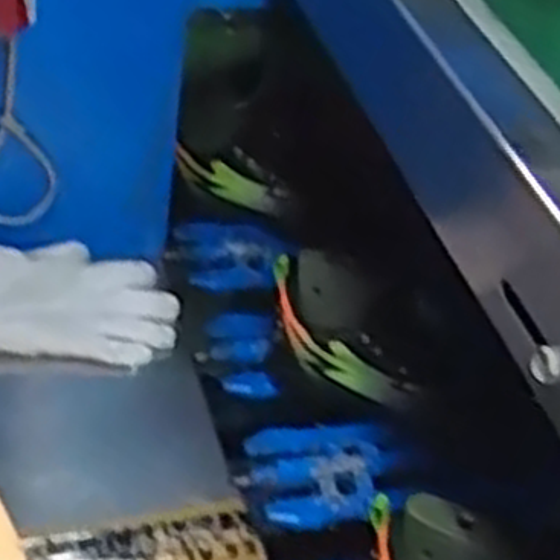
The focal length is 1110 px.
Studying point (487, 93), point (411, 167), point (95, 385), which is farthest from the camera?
point (95, 385)

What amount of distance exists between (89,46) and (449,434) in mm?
427

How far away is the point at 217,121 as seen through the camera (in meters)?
1.06

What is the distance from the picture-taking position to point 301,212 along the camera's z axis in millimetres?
1067

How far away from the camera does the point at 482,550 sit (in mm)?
686

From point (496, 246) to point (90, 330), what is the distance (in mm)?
461

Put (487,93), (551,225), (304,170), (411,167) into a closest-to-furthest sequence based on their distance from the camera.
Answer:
1. (551,225)
2. (487,93)
3. (411,167)
4. (304,170)

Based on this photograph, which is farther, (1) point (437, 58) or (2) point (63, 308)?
(2) point (63, 308)

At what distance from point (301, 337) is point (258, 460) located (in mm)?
103

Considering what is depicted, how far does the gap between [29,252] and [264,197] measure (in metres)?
0.25

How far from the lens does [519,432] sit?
0.86 m

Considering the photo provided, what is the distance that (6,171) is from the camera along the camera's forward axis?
35.72 inches

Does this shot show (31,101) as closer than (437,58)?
No

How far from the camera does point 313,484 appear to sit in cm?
85.9

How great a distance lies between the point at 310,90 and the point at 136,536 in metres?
0.44

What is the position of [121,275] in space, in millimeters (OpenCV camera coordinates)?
(-133, -4, 953)

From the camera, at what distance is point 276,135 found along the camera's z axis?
104.3 cm

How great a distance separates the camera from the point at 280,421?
93.0 cm

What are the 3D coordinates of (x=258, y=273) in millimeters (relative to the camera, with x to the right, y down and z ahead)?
(-20, -6, 1052)

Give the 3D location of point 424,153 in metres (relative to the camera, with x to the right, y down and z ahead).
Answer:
(0.078, -0.068, 0.595)

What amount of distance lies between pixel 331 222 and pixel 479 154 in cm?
53.4

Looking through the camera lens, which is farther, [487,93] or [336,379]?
[336,379]

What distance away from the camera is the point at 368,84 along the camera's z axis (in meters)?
0.66
